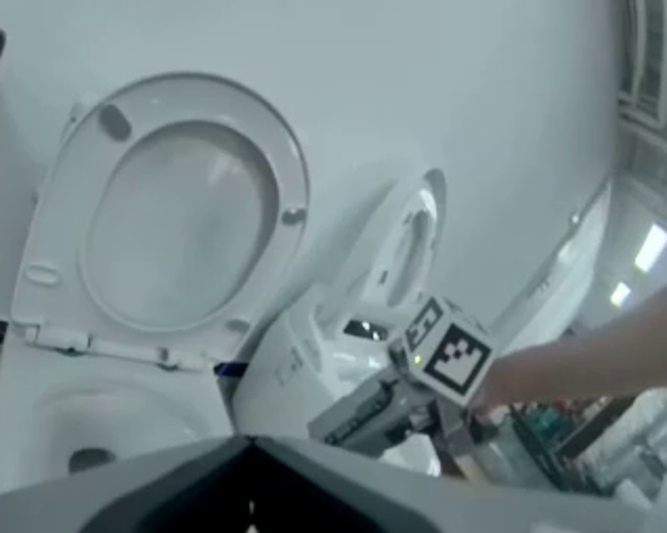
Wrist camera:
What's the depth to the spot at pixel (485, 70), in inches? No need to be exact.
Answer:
Approximately 39 inches.
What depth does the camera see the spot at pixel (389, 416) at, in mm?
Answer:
Approximately 303 millimeters.
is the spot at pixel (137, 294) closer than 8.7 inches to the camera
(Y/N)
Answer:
N.
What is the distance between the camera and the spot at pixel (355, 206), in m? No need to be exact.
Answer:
Approximately 0.99 meters.
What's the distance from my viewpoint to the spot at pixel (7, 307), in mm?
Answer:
Approximately 503 millimeters.
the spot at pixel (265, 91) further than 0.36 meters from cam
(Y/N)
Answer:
Y.
